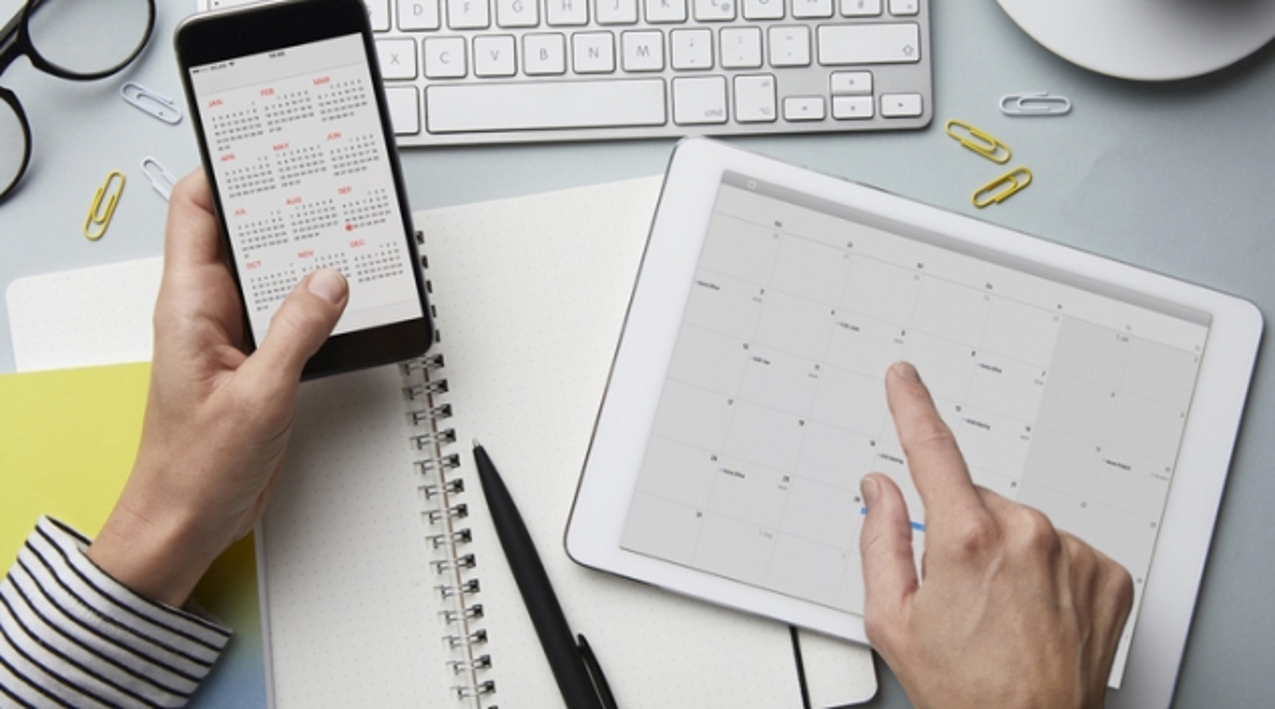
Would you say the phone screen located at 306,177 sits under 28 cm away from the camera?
No.

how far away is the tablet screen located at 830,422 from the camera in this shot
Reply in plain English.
Looking through the camera, the tablet screen located at 830,422 is about 54.9 cm away.

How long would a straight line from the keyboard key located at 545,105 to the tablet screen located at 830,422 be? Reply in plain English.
Measured in 3D, the distance from the keyboard key located at 545,105 to the tablet screen located at 830,422 is 16.3 cm.

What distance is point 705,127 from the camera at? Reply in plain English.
The z-distance from the camera to point 705,127 is 56.0 cm.

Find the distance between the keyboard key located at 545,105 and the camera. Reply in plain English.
Measured from the camera, the keyboard key located at 545,105 is 55.7 cm away.

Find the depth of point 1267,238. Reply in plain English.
From the lens, point 1267,238 is about 57.2 cm away.

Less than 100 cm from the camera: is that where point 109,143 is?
Yes.

